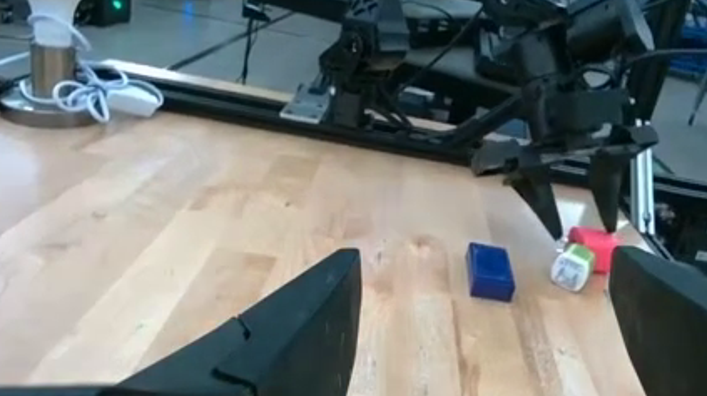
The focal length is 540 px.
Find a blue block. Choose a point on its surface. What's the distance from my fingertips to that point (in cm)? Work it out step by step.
Where the fingertips would meet: pixel (484, 265), depth ≈ 11.0 cm
Blue block: pixel (490, 276), depth ≈ 43.1 cm
Forward = object depth − fingertip depth = 43.1 − 11.0 = 32.1 cm
Right of the fingertips ≈ 3.5 cm
Down from the fingertips ≈ 6.5 cm
Total distance = √(forward² + right² + down²) = √(32.1² + 3.5² + 6.5²) = 32.9 cm
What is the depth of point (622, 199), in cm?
70.2
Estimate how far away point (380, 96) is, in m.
0.714
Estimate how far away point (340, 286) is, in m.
0.087
